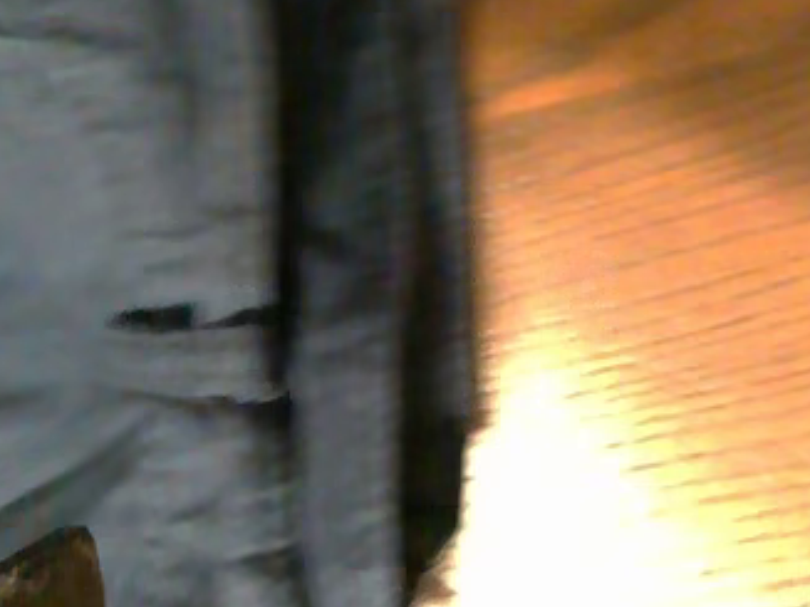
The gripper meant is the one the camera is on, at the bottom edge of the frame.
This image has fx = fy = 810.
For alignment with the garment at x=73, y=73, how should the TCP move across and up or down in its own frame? Left 3.4 inches; up 1.7 inches.
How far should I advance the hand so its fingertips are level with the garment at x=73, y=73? 4.4 inches.
